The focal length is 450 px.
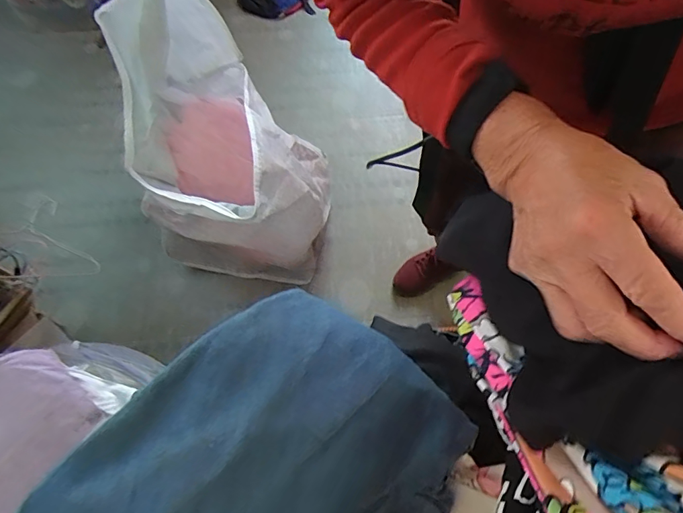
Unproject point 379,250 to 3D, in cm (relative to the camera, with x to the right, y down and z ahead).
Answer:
(10.0, -1.4, 115.4)

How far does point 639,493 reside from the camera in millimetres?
196

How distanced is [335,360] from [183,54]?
924 millimetres

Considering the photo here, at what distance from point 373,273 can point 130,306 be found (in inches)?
25.11

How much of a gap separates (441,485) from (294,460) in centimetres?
14.9

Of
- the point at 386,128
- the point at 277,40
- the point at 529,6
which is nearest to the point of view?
the point at 529,6

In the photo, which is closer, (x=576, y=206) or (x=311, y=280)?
(x=576, y=206)

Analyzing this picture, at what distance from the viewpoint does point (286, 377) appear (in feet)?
1.174

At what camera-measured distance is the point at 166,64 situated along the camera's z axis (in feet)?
3.342

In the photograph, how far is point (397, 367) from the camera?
1.306ft

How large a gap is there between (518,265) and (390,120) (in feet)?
4.085

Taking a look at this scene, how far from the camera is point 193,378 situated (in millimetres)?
347

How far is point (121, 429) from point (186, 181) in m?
0.833

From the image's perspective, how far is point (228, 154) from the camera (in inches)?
46.45

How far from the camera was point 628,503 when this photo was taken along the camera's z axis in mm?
197

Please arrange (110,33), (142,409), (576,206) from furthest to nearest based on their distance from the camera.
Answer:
(110,33) → (142,409) → (576,206)

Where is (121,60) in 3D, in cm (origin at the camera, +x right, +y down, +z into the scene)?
(-45.2, -40.3, 98.6)

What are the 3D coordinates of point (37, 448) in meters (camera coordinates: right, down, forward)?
(-0.443, 0.284, 0.693)

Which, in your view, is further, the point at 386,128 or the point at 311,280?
the point at 386,128

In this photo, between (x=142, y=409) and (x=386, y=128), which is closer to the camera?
(x=142, y=409)

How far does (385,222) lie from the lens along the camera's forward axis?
3.928ft

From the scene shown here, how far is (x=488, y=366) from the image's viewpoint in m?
0.279

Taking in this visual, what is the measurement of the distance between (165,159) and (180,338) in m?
0.431
